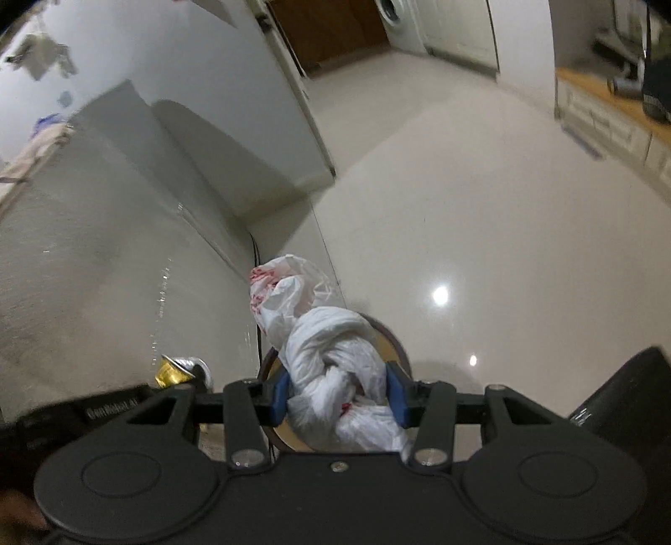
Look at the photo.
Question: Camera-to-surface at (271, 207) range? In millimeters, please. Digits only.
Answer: 1178

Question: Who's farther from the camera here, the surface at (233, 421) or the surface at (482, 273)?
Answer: surface at (482, 273)

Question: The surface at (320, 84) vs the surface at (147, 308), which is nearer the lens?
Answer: surface at (147, 308)

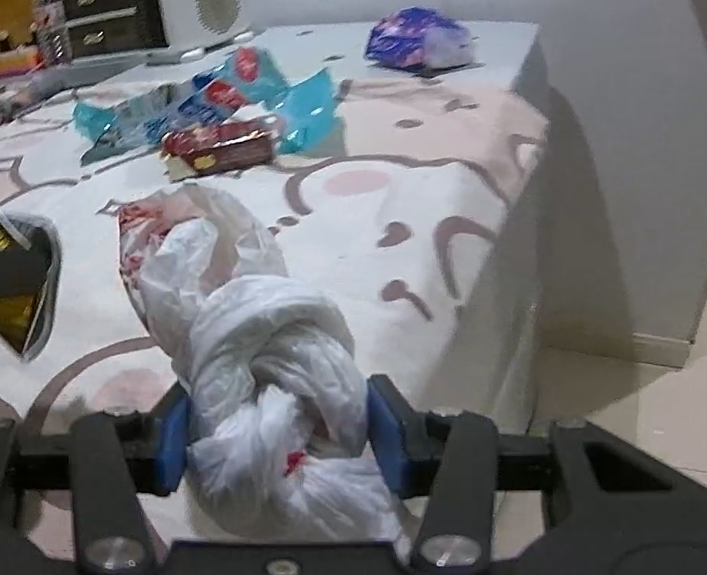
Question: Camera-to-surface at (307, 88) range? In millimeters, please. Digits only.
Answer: 514

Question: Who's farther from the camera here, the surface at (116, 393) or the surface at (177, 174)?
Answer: surface at (177, 174)

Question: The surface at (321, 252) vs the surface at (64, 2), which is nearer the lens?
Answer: surface at (321, 252)

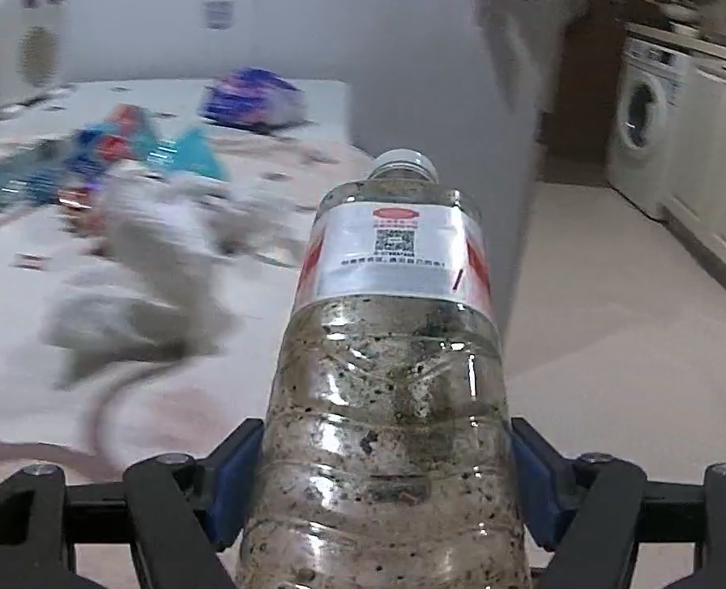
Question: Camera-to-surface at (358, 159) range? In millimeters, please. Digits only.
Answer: 647

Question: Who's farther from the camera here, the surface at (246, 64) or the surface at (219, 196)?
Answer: surface at (246, 64)

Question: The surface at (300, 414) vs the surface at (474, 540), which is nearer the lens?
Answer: surface at (474, 540)

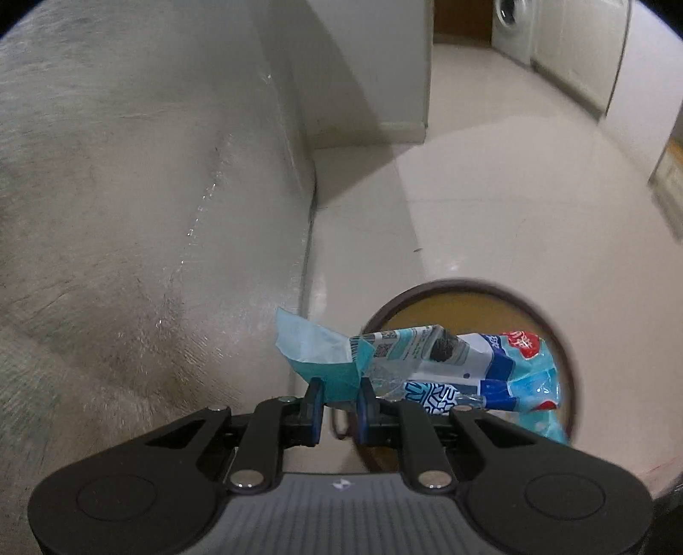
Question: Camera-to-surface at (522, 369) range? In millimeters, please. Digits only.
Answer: 185

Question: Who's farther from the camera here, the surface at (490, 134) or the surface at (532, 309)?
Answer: surface at (490, 134)

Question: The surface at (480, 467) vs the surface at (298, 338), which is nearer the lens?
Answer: surface at (480, 467)

